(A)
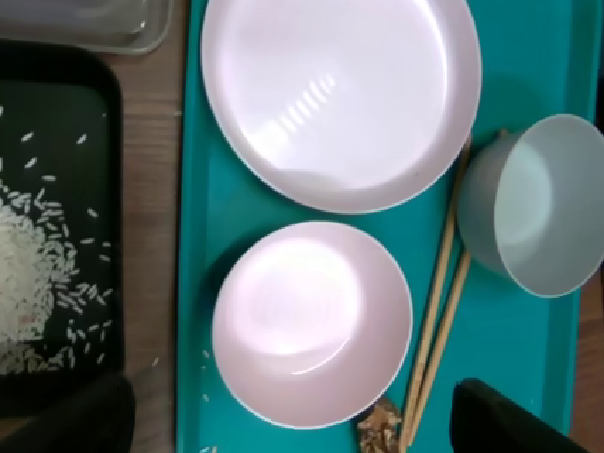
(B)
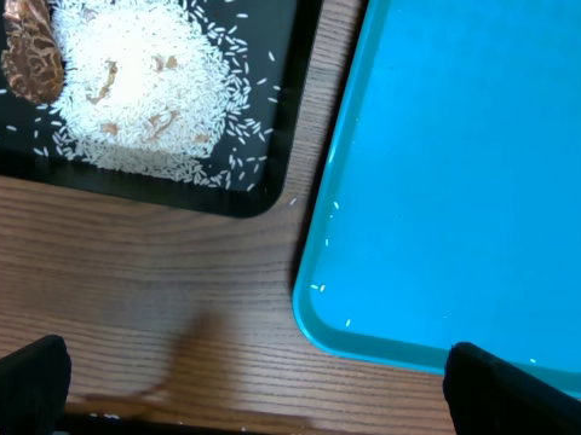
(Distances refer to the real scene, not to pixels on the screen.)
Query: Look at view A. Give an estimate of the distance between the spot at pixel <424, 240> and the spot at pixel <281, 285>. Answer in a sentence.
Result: The spot at pixel <281, 285> lies at a distance from the spot at pixel <424, 240> of about 0.111 meters.
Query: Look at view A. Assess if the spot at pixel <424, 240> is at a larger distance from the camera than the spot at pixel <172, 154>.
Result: yes
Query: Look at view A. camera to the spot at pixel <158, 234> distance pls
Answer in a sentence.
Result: The spot at pixel <158, 234> has a depth from the camera of 0.280 meters.
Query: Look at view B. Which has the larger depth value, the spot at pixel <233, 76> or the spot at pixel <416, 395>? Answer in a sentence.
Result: Of the spot at pixel <233, 76> and the spot at pixel <416, 395>, the camera is farther from the spot at pixel <416, 395>.
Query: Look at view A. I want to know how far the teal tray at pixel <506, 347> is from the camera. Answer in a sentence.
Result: The teal tray at pixel <506, 347> appears at a camera distance of 0.356 meters.
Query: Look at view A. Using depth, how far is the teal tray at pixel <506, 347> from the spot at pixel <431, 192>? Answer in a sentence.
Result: In the real scene, the teal tray at pixel <506, 347> and the spot at pixel <431, 192> are separated by 0.138 meters, point to point.
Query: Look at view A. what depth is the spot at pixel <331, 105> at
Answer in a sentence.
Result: From where the picture was taken, the spot at pixel <331, 105> is about 0.300 meters away.
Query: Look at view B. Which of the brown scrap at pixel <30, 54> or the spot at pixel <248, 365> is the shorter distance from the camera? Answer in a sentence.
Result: Measured from the camera, the closer of the brown scrap at pixel <30, 54> and the spot at pixel <248, 365> is the brown scrap at pixel <30, 54>.
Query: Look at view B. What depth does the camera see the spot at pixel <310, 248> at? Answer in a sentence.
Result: Looking through the camera, the spot at pixel <310, 248> is about 0.283 meters away.
